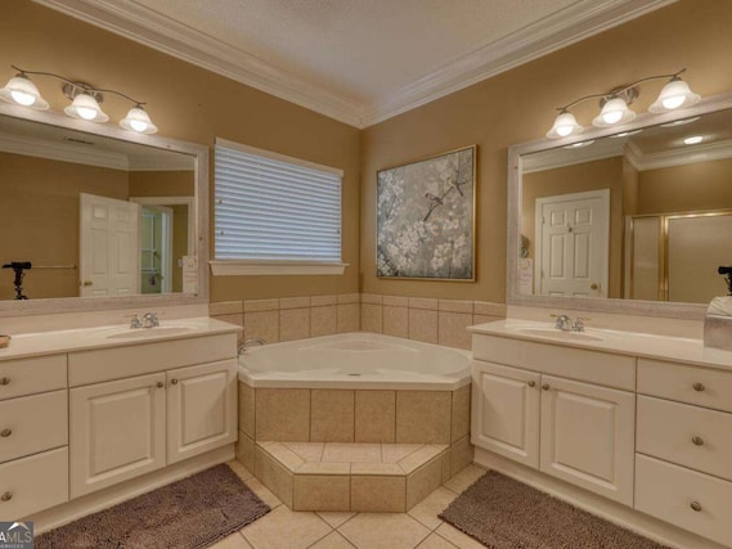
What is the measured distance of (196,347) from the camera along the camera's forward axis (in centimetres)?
193

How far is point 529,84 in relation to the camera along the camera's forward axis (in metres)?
2.31

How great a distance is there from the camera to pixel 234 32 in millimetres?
2221

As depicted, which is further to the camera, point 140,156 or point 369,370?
point 369,370

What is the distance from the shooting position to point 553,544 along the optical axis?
1.51 meters

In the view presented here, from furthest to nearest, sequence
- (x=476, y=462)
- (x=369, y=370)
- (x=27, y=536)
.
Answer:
1. (x=369, y=370)
2. (x=476, y=462)
3. (x=27, y=536)

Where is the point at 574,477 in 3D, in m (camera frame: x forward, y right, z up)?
(1.71, 0.98, -0.96)

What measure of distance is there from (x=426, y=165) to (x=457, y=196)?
0.38 meters

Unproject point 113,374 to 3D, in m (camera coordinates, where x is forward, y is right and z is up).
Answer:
(1.66, -1.17, -0.47)

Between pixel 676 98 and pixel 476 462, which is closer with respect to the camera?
pixel 676 98

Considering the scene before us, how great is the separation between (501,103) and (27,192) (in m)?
2.80

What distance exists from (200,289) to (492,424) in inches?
77.3

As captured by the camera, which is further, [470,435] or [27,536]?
[470,435]

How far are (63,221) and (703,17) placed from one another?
3365 mm

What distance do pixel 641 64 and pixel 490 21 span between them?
0.84 metres

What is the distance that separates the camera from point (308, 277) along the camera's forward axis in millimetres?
2951

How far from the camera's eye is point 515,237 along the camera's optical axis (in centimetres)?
236

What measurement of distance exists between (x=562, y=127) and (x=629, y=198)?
543 mm

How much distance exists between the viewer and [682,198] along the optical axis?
71.0 inches

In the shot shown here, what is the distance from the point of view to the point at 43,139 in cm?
186

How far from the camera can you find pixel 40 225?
1.85 m

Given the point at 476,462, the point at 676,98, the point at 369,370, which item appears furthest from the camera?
the point at 369,370

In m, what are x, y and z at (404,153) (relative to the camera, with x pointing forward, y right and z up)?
(2.97, 0.32, 0.99)
